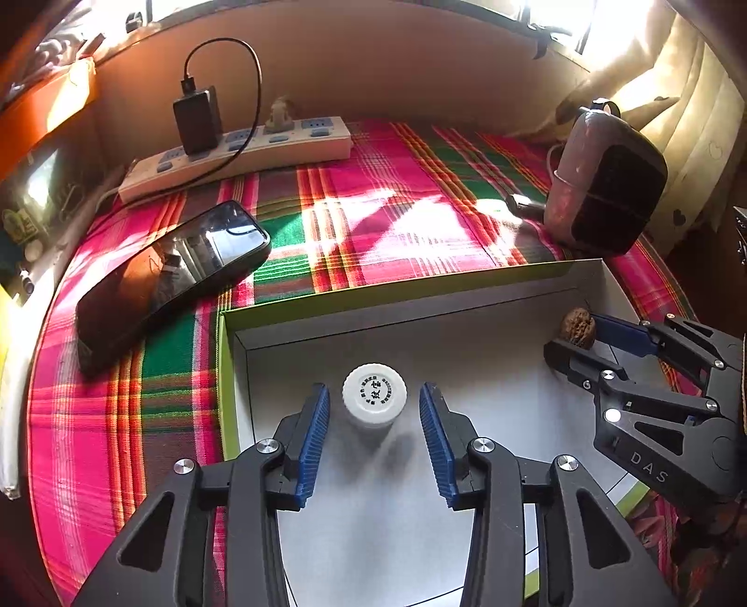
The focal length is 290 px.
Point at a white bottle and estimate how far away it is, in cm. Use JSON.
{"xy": [373, 396], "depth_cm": 11.4}
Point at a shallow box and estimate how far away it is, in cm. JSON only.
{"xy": [223, 374], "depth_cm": 10.0}
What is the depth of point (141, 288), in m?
0.143
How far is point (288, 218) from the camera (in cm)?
19.7
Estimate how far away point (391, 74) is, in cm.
29.5
